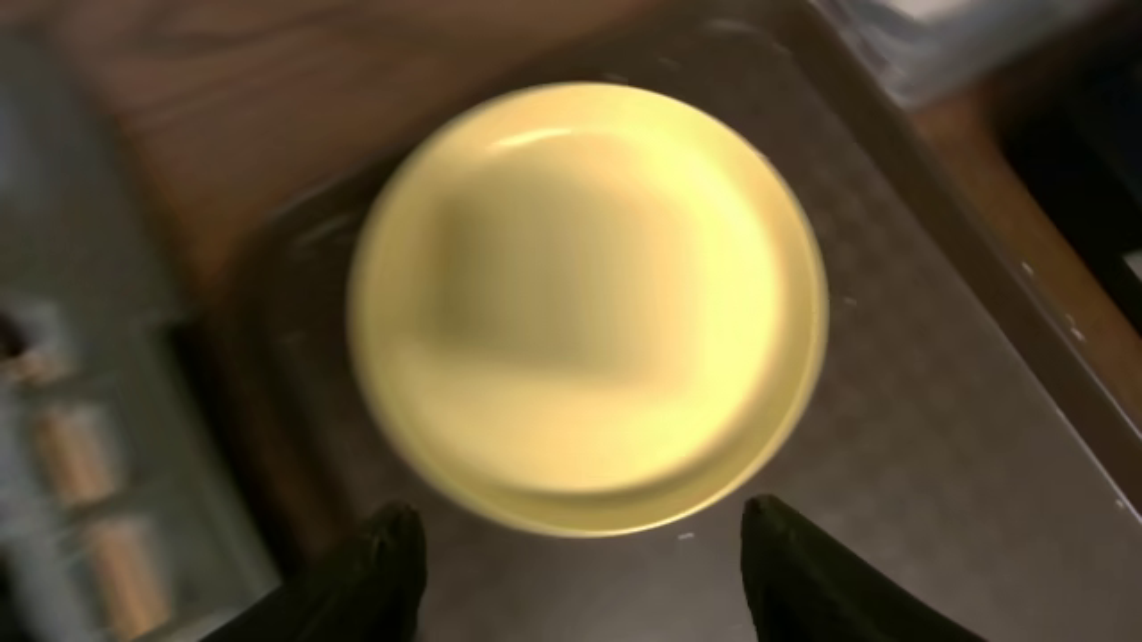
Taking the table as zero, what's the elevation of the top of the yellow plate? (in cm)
1.9 cm
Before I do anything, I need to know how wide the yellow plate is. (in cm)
19.7 cm
